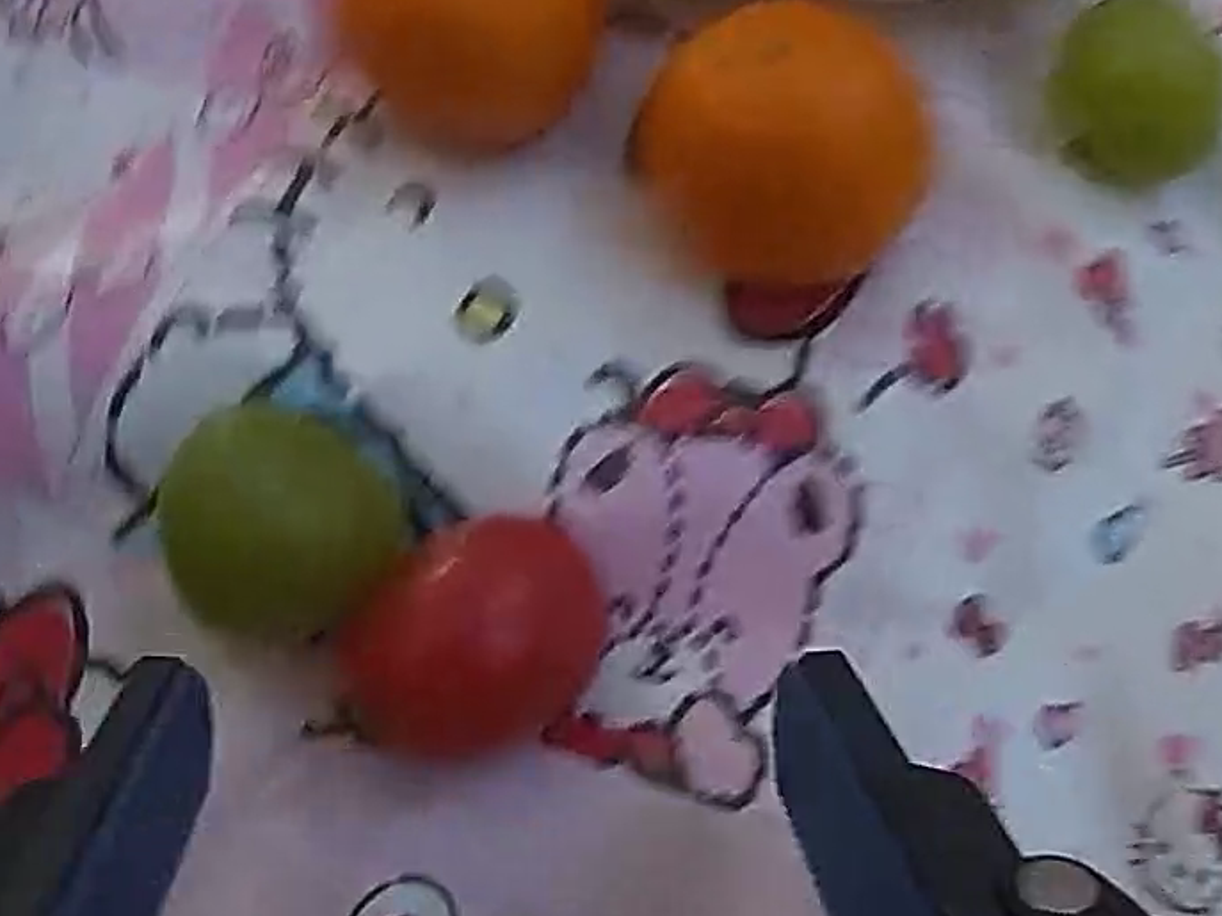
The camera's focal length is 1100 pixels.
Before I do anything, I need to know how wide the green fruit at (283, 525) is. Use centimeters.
3.1
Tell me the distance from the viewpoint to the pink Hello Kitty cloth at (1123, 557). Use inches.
5.6
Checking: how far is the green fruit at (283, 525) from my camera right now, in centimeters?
13.2
